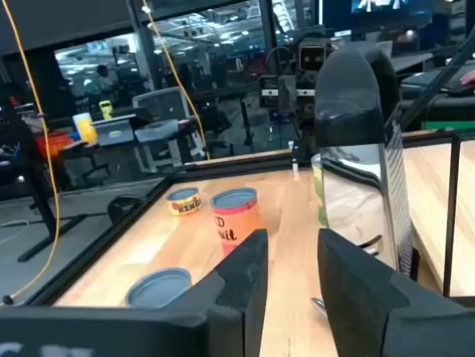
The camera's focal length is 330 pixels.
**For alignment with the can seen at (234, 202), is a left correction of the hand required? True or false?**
true

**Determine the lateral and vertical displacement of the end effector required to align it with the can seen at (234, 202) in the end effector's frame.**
0.047 m to the left, then 0.117 m down

